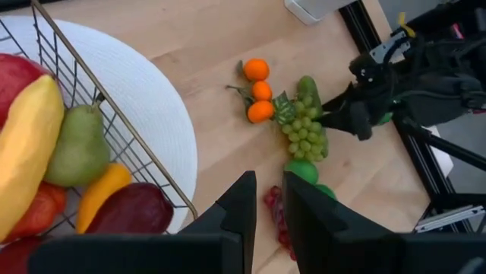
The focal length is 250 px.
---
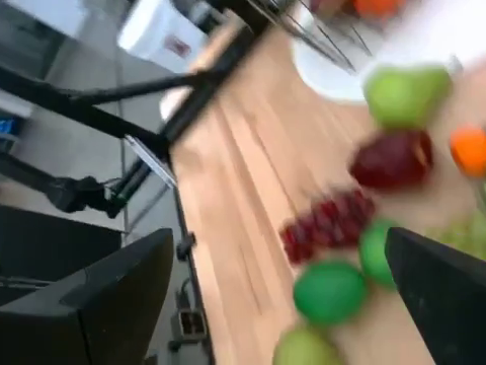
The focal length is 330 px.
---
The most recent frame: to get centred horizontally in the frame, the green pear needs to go left.
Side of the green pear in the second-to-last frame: left.
